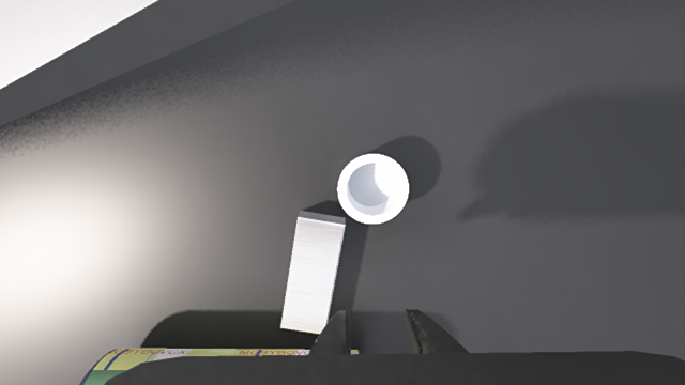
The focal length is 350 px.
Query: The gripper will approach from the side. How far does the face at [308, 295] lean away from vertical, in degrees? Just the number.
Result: 90
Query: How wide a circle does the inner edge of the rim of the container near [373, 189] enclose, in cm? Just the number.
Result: 2.5
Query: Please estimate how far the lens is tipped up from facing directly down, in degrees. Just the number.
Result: 11
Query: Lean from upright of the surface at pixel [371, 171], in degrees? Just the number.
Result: 90
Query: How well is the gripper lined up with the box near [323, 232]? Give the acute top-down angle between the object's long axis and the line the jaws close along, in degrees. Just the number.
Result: 79
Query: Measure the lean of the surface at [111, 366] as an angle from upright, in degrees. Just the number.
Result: 10
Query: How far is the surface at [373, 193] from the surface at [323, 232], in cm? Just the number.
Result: 3.2
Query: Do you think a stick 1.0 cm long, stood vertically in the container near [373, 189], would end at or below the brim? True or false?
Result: True.
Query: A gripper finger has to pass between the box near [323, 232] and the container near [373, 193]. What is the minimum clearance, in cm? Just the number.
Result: 0.6
